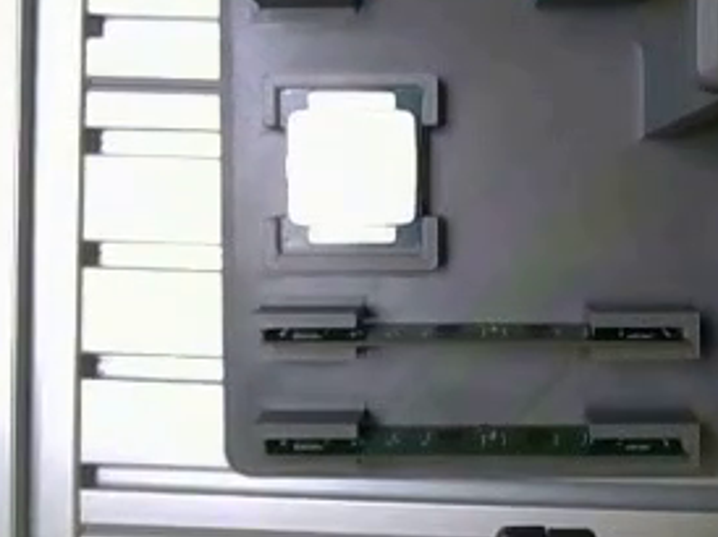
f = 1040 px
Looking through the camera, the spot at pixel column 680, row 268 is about 338 mm away.
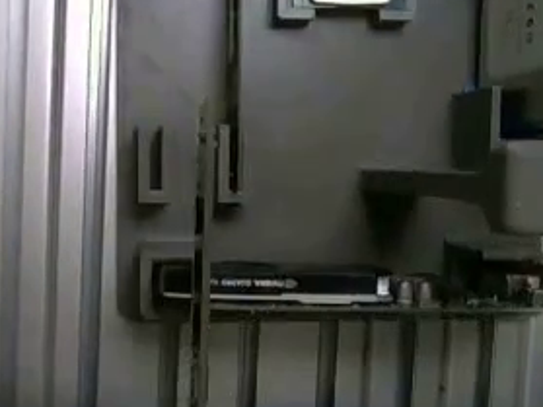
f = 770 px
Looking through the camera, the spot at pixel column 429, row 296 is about 315 mm away.
